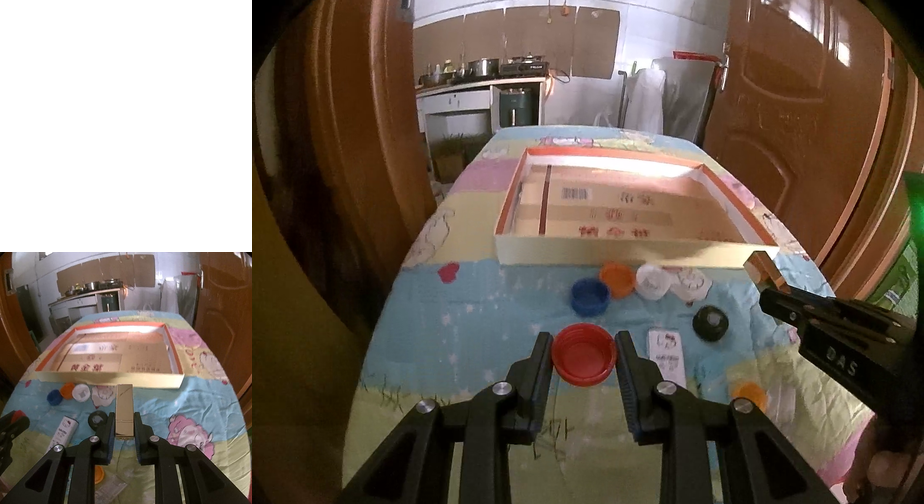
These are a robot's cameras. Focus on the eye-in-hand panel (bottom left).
Please tell me the depth of the spot at pixel [54, 441] as seen from the camera. Report lengths in centimeters. 12.9 cm.
Please tell me the depth of the gold rectangular box at pixel [124, 405] as seen from the camera. Report lengths in centimeters. 11.7 cm.
Please tell me the depth of the spot at pixel [38, 359] as seen from the camera. Report lengths in centimeters. 29.6 cm.
Please tell me the depth of the spot at pixel [33, 372] as seen from the camera. Report lengths in centimeters. 25.6 cm.
Please tell me the depth of the spot at pixel [31, 411] as seen from the camera. Report lengths in centimeters. 17.4 cm.
Please tell me the depth of the spot at pixel [25, 379] as seen from the camera. Report lengths in centimeters. 24.1 cm.
